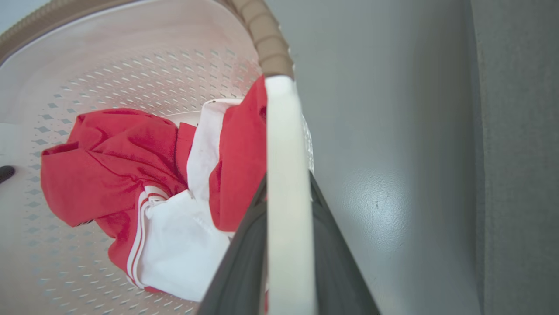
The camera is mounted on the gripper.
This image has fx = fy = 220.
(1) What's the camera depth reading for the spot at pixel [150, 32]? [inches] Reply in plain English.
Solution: Roughly 5.6 inches from the viewpoint.
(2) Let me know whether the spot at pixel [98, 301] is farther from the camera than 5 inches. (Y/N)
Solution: Y.
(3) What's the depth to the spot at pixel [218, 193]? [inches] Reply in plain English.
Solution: Approximately 5.8 inches.
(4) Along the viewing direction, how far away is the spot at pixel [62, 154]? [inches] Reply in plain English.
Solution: Roughly 6.9 inches from the viewpoint.
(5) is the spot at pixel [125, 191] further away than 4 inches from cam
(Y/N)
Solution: Y.
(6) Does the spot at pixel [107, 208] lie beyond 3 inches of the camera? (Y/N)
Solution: Y.
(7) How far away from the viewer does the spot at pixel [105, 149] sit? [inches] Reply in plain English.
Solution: It's roughly 7.0 inches from the lens.
